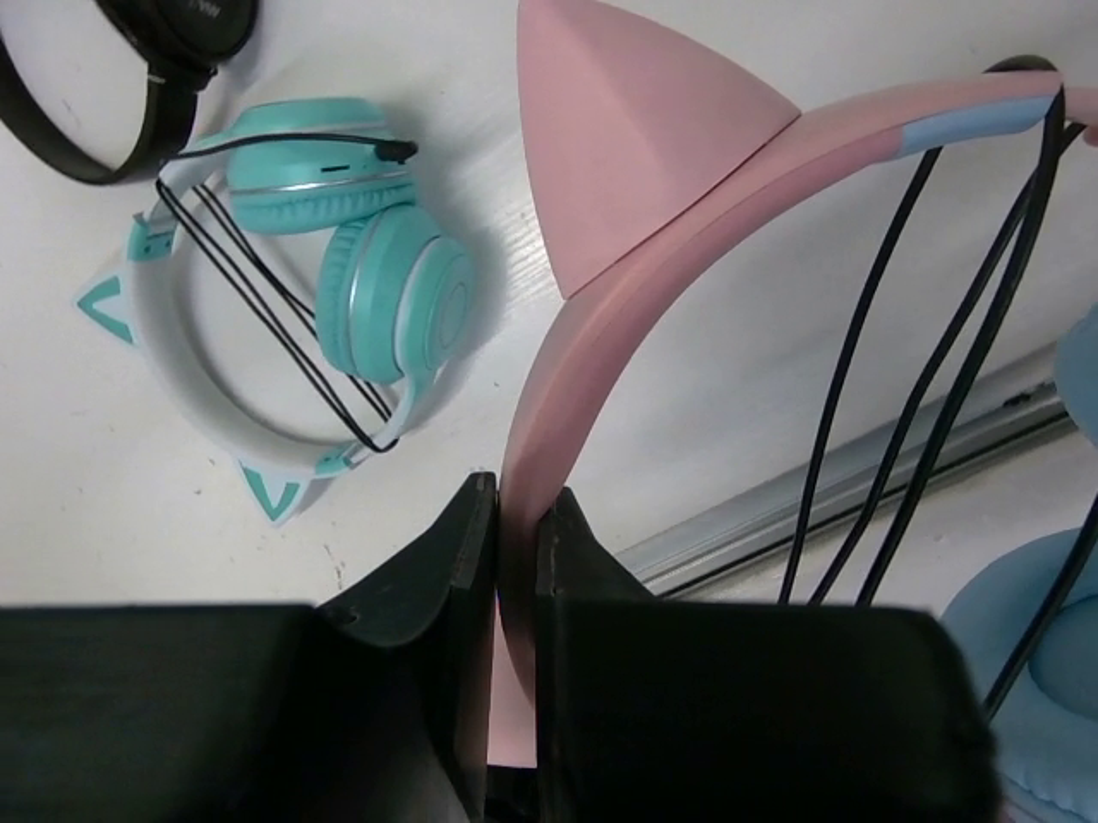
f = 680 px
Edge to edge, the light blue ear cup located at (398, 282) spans 72 millimetres.
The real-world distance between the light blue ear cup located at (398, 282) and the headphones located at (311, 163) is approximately 59 millimetres.
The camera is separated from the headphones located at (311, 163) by 276 millimetres.
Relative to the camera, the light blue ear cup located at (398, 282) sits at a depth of 289 millimetres.
